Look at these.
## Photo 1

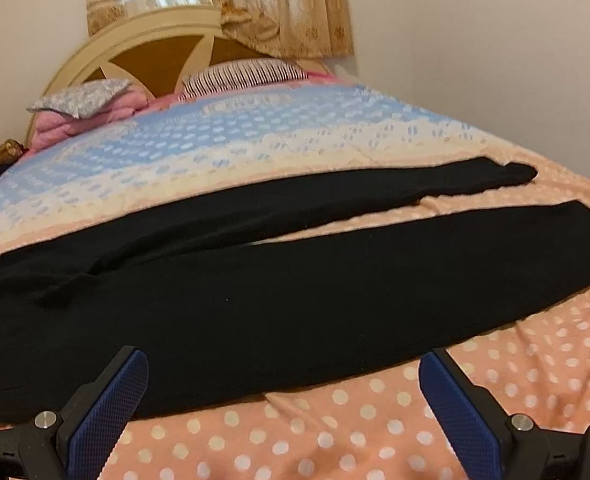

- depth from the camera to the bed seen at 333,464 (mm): 149
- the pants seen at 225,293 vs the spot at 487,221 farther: spot at 487,221
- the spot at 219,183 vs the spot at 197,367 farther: spot at 219,183
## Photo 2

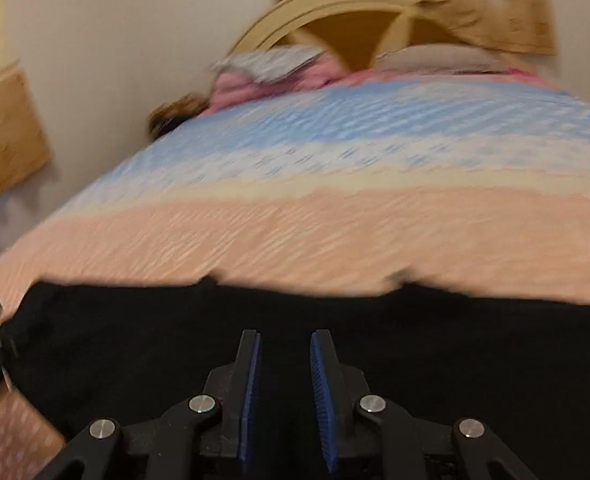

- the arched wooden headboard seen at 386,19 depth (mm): 1337
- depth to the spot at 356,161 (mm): 442
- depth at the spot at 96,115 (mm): 1608
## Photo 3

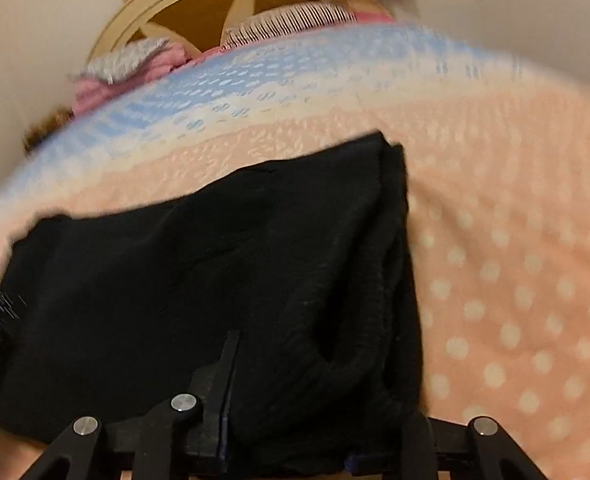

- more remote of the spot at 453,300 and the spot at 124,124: spot at 124,124
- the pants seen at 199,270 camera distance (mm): 140
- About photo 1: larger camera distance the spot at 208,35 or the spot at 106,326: spot at 208,35
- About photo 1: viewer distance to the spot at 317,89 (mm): 1173
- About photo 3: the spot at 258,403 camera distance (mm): 66
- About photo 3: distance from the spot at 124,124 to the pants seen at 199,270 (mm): 671
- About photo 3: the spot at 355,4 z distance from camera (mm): 1343
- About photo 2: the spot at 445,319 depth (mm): 173
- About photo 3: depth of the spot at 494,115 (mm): 265
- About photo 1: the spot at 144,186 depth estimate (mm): 509
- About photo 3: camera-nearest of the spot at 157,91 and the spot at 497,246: spot at 497,246
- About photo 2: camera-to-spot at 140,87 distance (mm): 1917
